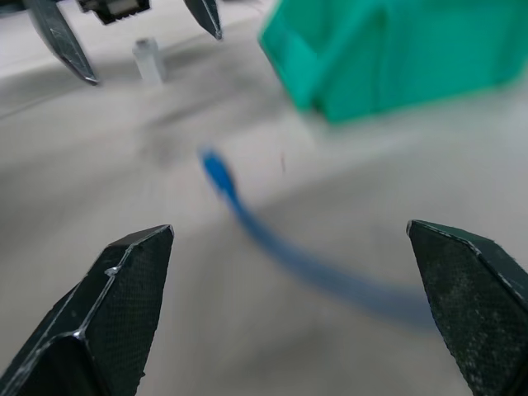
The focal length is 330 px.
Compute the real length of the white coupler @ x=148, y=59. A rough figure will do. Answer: ~4 cm
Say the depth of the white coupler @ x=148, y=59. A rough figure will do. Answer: ~27 cm
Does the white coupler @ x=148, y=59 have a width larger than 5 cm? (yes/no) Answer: no
